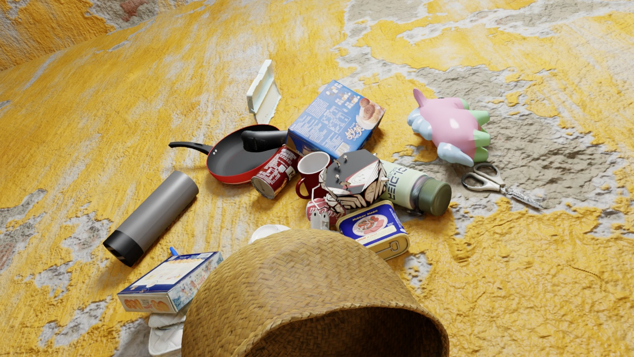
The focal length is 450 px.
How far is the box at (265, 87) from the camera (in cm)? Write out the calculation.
Edge pixels: (271, 60), (250, 113)
Physical size across the view: about 16.4 cm
Size in the image = sqrt((271 - 250)^2 + (113 - 60)^2) = 57 px
Depth = focal length * physical size / size in the image = 450 * 16.4 / 57 = 129.5 cm
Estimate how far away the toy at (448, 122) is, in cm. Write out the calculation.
Edge pixels: (407, 120), (490, 138)
Physical size across the view: about 18.2 cm
Size in the image = sqrt((490 - 407)^2 + (138 - 120)^2) = 85 px
Depth = focal length * physical size / size in the image = 450 * 18.2 / 85 = 96.4 cm
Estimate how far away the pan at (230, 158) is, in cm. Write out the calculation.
Edge pixels: (171, 147), (272, 126)
Physical size across the view: about 27.5 cm
Size in the image = sqrt((272 - 171)^2 + (147 - 126)^2) = 103 px
Depth = focal length * physical size / size in the image = 450 * 27.5 / 103 = 120.1 cm
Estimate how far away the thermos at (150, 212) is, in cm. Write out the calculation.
Edge pixels: (115, 256), (192, 179)
Physical size across the view: about 25.8 cm
Size in the image = sqrt((192 - 115)^2 + (256 - 179)^2) = 109 px
Depth = focal length * physical size / size in the image = 450 * 25.8 / 109 = 106.5 cm
